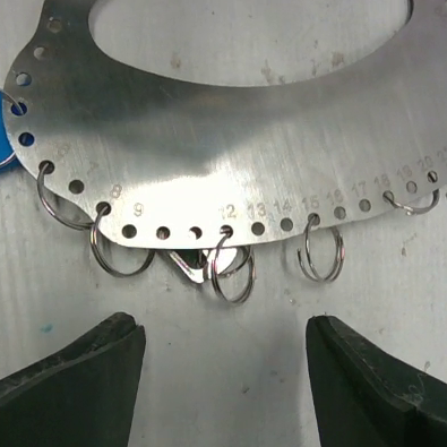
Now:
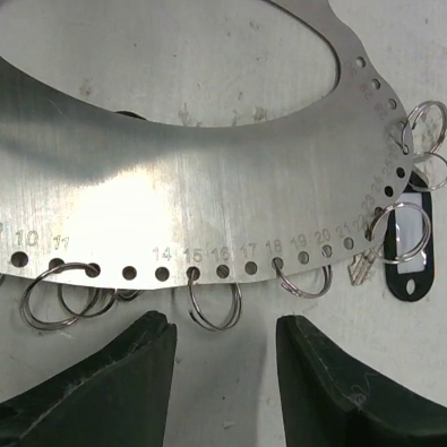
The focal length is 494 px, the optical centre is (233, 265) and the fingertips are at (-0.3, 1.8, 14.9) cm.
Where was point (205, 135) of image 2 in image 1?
[299, 89]
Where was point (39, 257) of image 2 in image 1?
[179, 228]
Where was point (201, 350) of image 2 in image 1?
[308, 302]
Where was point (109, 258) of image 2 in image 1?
[238, 219]
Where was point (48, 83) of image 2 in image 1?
[148, 69]
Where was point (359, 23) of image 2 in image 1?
out of view
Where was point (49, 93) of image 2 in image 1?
[156, 81]
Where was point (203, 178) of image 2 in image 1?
[304, 130]
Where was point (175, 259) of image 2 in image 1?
[296, 209]
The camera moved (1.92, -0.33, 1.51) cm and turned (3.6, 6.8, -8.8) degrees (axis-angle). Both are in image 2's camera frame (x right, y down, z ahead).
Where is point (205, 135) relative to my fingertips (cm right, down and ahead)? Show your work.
Match in image 1: (299, 89)
Lens distortion: small
With the camera's turn undone = (299, 89) rotated by (-3.6, -6.8, 8.8) degrees = (262, 132)
Parallax in x = 262 − 205 = 57 px
Pixels from centre = 262 − 233 = 29 px
Depth = (focal length × move right − pixels from centre × move ahead) ÷ parallax = (494 × 1.92 − 29 × 1.51) ÷ 57 = (948.48 − 43.79) ÷ 57 = 904.69 ÷ 57 = 15.9 cm
Right of the camera = (x − centre x) × depth ÷ focal length = (205 − 233) × 15.9 ÷ 494 = -0.9 cm
Down from the camera = (y − centre y) × depth ÷ focal length = (135 − 265) × 15.9 ÷ 494 = -4.2 cm
From the fingertips = (right, down, depth) − fingertips = (-0.9, -4.2, 15.9) − (-0.3, 1.8, 14.9) = (-0.6, -6.0, 1.0) cm
Between the fingers? no
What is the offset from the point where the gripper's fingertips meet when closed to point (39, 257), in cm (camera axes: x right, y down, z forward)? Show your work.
Match in image 1: (179, 228)
Lens distortion: small
With the camera's turn undone = (179, 228) rotated by (-3.6, -6.8, 8.8) degrees = (123, 246)
Parallax in x = 123 − 39 = 84 px
Pixels from centre = 123 − 233 = -110 px
Depth = (focal length × move right − pixels from centre × move ahead) ÷ parallax = (494 × 1.92 − (-110) × 1.51) ÷ 84 = (948.48 − (-166.1)) ÷ 84 = 1114.58 ÷ 84 = 13.3 cm
Right of the camera = (x − centre x) × depth ÷ focal length = (39 − 233) × 13.3 ÷ 494 = -5.2 cm
Down from the camera = (y − centre y) × depth ÷ focal length = (257 − 265) × 13.3 ÷ 494 = -0.2 cm
From the fingertips = (right, down, depth) − fingertips = (-5.2, -0.2, 13.3) − (-0.3, 1.8, 14.9) = (-4.9, -2.0, -1.6) cm
Between the fingers? no
